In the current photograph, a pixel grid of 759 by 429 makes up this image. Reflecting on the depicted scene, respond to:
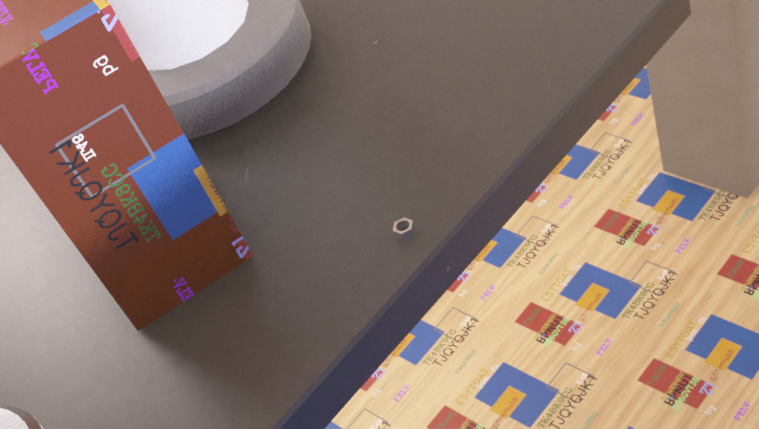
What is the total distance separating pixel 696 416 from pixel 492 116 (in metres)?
0.766

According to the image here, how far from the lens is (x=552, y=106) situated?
1.852ft

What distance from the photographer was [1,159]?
2.246ft

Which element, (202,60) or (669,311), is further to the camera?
(669,311)

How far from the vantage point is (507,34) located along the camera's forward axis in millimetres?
619

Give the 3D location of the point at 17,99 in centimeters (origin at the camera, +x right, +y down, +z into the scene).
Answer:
(-14.9, -4.7, 44.5)

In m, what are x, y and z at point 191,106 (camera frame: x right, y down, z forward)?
(-0.107, -0.062, 0.616)

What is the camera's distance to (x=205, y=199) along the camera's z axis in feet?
1.702

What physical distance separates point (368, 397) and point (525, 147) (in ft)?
2.865

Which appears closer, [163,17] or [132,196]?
[132,196]

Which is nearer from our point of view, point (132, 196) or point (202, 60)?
point (132, 196)

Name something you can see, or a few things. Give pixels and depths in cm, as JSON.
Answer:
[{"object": "nut", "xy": [404, 224], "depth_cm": 53.4}]

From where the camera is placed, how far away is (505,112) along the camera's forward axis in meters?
0.573

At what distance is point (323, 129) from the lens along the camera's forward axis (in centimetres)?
60.9

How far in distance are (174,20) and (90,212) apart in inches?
6.44

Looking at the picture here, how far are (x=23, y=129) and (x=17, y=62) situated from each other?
31 millimetres

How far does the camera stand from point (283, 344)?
0.505 m

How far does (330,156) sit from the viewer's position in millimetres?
590
